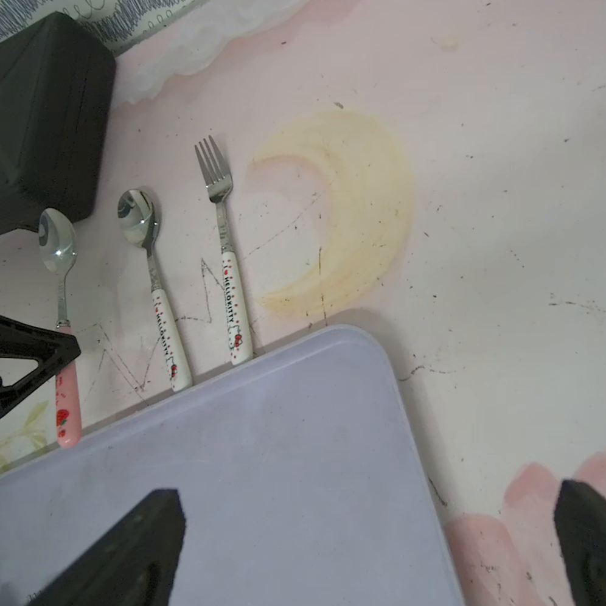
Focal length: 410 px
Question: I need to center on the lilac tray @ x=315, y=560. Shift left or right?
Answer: left

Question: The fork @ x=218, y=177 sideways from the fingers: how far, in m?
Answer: 0.125 metres to the left

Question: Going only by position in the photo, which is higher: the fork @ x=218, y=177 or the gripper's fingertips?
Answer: the fork @ x=218, y=177

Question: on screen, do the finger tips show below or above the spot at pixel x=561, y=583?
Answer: above

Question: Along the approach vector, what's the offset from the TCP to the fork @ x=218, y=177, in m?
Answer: 0.277 metres

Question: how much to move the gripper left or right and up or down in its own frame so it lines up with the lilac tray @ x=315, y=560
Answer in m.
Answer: 0.029 metres to the left, then 0.148 metres down

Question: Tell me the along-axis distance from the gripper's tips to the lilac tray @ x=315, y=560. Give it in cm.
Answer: 7.6 centimetres

